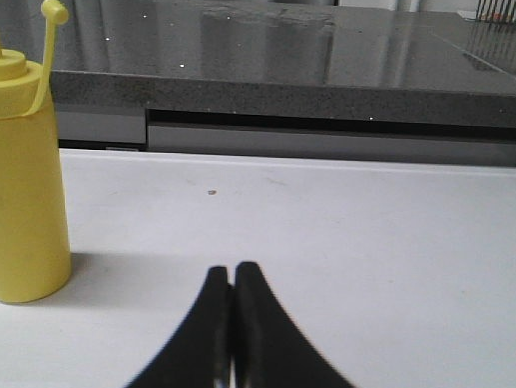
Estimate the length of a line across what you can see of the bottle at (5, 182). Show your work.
Physical size: about 17.8 cm
Edge pixels: (4, 48), (7, 303)
Apparent size = sqrt((7 - 4)^2 + (303 - 48)^2) = 255 px
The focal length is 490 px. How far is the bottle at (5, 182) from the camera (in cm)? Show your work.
Depth = focal length * physical size / apparent size = 490 * 17.8 / 255 = 34.2 cm
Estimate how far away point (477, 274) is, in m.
0.419
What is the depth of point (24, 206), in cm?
32.7
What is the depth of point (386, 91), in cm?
55.4
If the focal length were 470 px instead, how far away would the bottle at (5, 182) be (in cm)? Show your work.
Depth = focal length * physical size / apparent size = 470 * 17.8 / 255 = 32.8 cm
